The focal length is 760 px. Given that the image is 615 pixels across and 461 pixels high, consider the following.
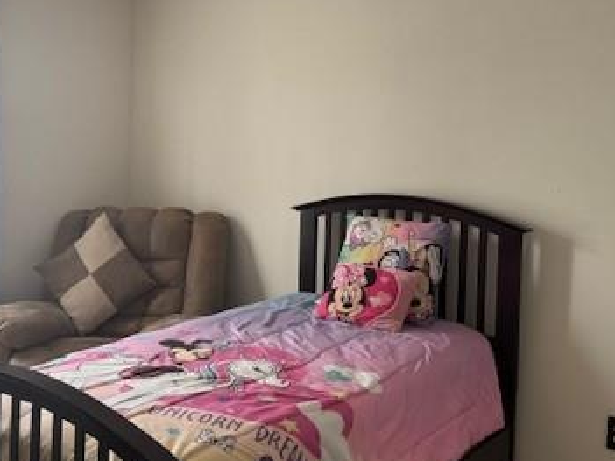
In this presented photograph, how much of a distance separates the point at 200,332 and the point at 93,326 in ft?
3.20

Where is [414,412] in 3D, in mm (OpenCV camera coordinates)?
(353, 608, 2654)

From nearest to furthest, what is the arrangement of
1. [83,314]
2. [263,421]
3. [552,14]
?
[263,421] → [552,14] → [83,314]

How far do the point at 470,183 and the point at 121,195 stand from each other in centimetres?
224

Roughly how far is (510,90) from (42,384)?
2.31 metres

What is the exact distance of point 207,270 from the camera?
4051 millimetres

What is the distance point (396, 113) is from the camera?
3645mm

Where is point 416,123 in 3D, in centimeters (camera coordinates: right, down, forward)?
(50, -50, 359)

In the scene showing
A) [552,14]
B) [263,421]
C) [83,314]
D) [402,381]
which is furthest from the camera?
[83,314]

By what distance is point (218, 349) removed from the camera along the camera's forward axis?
2844mm

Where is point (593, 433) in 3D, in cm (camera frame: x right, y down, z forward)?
(115, 82, 329)

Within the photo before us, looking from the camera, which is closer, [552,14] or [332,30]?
[552,14]

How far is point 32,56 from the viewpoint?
13.3 ft

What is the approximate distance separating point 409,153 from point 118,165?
193cm

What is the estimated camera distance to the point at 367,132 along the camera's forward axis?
375cm

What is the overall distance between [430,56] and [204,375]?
186 cm

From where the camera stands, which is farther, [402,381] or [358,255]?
[358,255]

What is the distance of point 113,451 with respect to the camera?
1.81 metres

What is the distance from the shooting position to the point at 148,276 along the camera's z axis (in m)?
4.05

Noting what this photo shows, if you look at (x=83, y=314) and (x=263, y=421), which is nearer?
(x=263, y=421)

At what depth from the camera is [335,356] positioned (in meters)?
2.81

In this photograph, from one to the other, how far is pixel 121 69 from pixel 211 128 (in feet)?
2.48

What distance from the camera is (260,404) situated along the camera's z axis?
7.44ft
